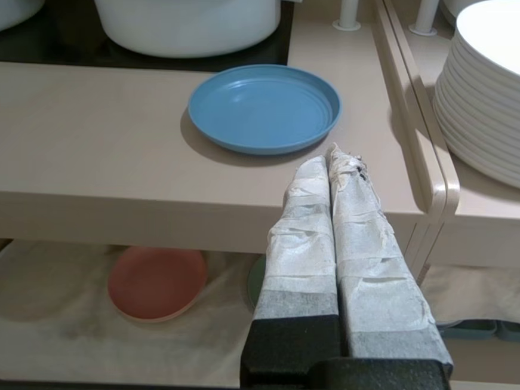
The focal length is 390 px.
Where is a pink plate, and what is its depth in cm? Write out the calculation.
Pixel: (156, 282)
Edges: (108, 281), (204, 286)
Apparent size = sqrt((204 - 108)^2 + (286 - 281)^2) = 96 px
Real size ≈ 19.2 cm
Depth = focal length * real size / apparent size = 390 * 19.2 / 96 = 78.0 cm
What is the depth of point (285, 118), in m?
0.503
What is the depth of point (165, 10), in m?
0.546
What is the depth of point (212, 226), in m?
0.426
